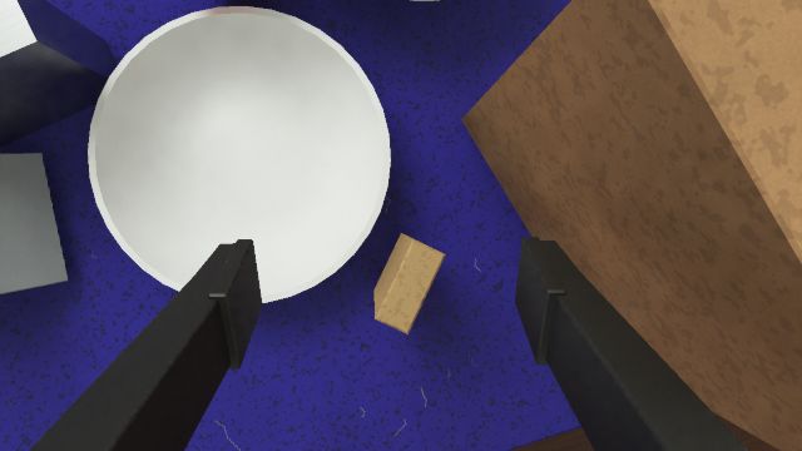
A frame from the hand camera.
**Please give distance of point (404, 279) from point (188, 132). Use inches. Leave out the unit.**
5.5

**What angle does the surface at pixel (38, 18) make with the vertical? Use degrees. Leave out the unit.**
0

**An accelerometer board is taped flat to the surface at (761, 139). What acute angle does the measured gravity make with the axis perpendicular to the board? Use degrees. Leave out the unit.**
0

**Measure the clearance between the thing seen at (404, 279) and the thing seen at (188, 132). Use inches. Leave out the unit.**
0.6

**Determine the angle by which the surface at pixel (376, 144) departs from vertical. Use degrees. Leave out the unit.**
30

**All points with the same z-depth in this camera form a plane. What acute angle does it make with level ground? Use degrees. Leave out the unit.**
3

